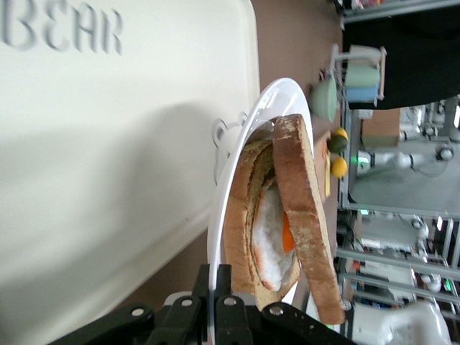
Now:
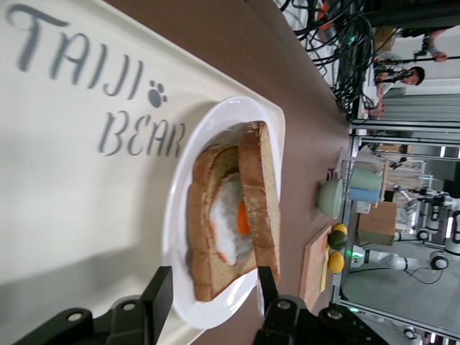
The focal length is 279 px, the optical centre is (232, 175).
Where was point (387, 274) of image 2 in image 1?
[394, 174]
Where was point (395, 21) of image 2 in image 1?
out of view
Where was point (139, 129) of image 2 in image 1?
[55, 15]
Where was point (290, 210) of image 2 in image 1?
hidden
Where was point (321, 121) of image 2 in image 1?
[304, 13]
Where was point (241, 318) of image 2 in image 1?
hidden
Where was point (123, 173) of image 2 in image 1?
[50, 72]
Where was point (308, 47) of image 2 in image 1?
out of view
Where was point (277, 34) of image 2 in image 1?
out of view
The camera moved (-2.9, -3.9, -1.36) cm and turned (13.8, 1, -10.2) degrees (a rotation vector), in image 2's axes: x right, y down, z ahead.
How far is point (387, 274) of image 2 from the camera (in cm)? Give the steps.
Same point in image 1: (394, 174)
Lens distortion: small
With the camera's turn undone = (394, 174) rotated by (-13.8, -1, 10.2) degrees = (386, 271)
Parallax in y = 271 − 274 = -3 px, too small to triangulate
Estimated depth ≈ 247.2 cm
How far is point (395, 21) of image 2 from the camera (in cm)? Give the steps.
Same point in image 1: out of view, so can't triangulate
Estimated depth ≈ 77.6 cm
